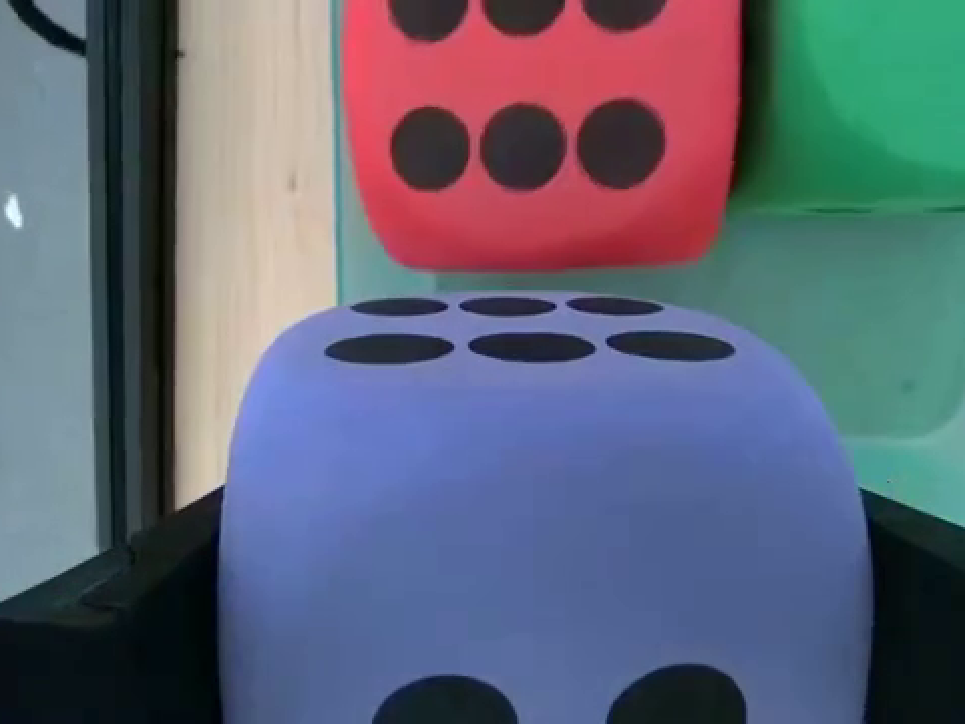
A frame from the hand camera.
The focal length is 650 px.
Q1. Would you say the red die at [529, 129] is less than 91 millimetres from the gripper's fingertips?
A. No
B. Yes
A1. B

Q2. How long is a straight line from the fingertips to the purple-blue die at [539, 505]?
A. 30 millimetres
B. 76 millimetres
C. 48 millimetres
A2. C

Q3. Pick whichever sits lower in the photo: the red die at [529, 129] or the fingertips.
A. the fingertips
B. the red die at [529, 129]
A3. A

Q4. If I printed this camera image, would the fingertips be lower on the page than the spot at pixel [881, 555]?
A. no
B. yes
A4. A

